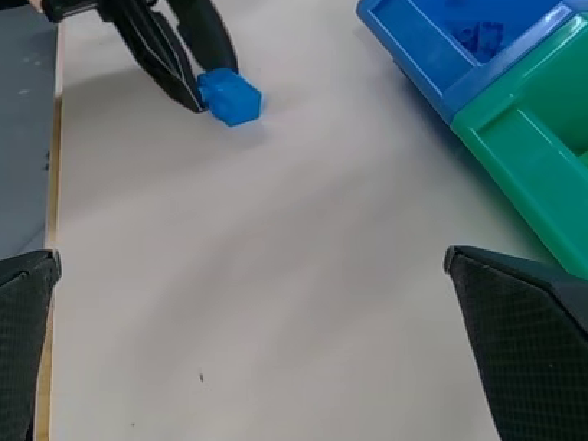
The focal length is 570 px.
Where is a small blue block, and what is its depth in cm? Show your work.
Pixel: (232, 100)
Edge pixels: (222, 68), (240, 123)
Apparent size = sqrt((240 - 222)^2 + (123 - 68)^2) = 58 px
Actual size: about 2.9 cm
Depth = focal length * actual size / apparent size = 570 * 2.9 / 58 = 28.5 cm
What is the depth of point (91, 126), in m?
0.293
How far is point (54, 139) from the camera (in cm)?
28.3
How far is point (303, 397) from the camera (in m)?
0.193
